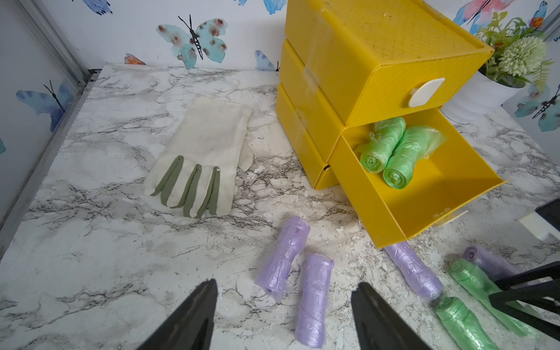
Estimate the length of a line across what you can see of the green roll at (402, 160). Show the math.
Actual span ≈ 11.1 cm
Opposite edges: (385, 181), (432, 127)
Apparent span = √((432 - 385)² + (181 - 127)²) = 72 px
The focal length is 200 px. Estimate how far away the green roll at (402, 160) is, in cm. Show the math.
Distance = focal length × actual span / apparent span = 200 × 11.1 / 72 = 30.8 cm
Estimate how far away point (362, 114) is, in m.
0.23
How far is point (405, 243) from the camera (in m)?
0.31
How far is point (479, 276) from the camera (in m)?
0.29
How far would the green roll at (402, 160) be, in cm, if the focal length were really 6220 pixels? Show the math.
Distance = focal length × actual span / apparent span = 6220 × 11.1 / 72 = 958.9 cm
